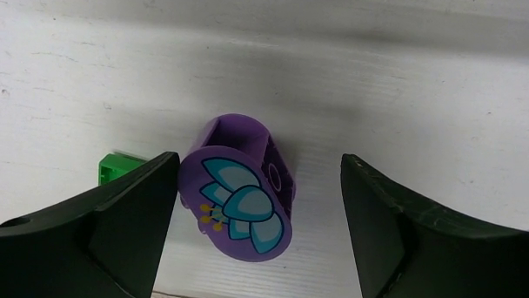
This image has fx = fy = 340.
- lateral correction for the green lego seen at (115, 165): Left
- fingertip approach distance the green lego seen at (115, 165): 5 millimetres
